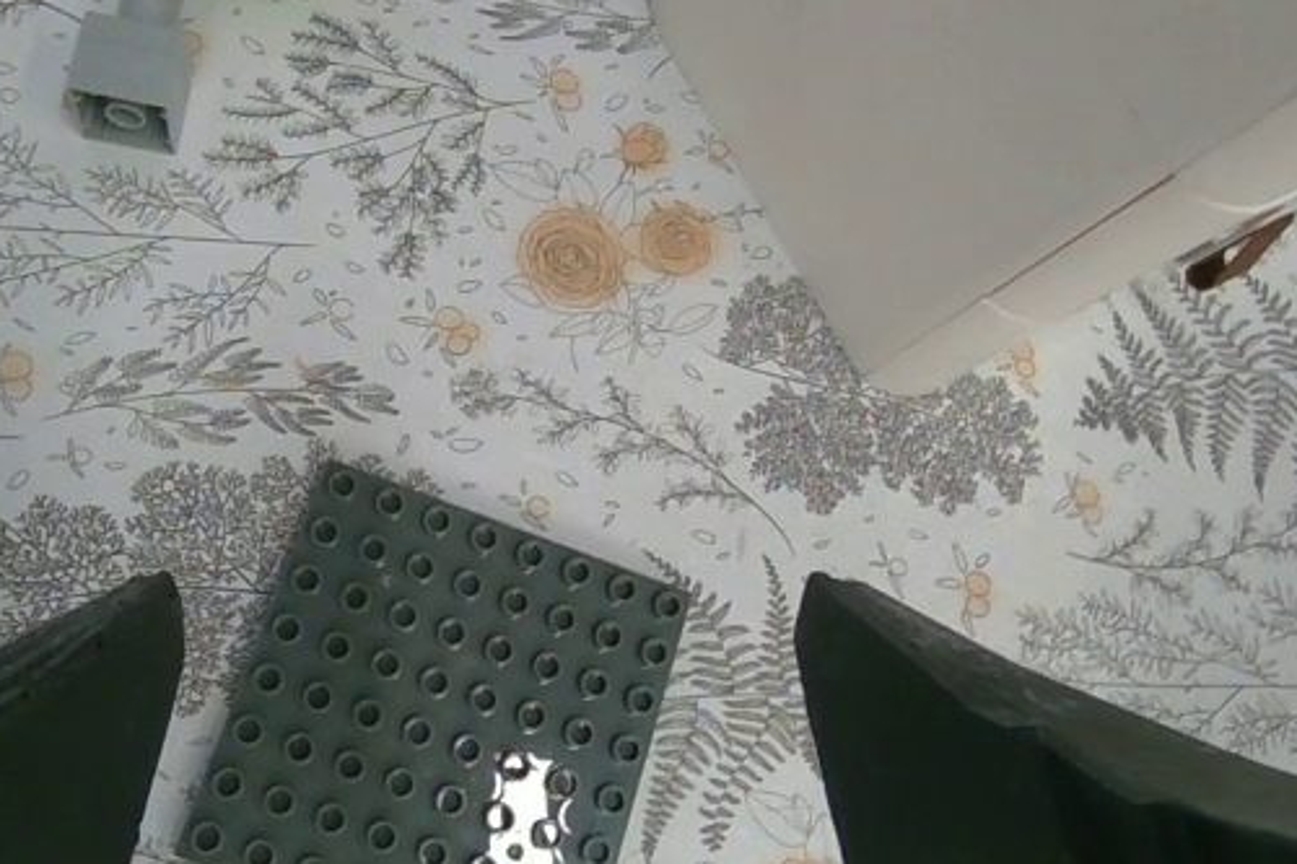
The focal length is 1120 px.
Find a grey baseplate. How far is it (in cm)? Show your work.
Location: (447, 738)
Edge pixels: (249, 656), (637, 787)
Span in the image = √((637 − 249)² + (787 − 656)²) = 410 px
Physical span ≈ 12.9 cm
Distance = focal length × physical span ÷ span in the image = 1120 × 12.9 ÷ 410 = 35.2 cm
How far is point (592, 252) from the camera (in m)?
0.404
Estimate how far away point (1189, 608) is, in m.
0.414
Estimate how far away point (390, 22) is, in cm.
41.2
